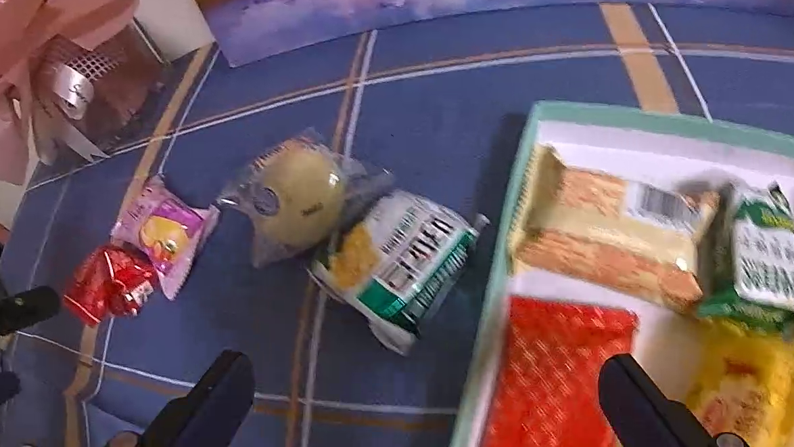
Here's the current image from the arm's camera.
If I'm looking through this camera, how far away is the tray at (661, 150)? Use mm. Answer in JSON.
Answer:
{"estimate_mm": 200}
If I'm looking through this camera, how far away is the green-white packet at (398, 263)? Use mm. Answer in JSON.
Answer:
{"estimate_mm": 191}
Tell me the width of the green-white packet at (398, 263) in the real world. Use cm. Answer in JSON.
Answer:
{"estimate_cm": 5.7}
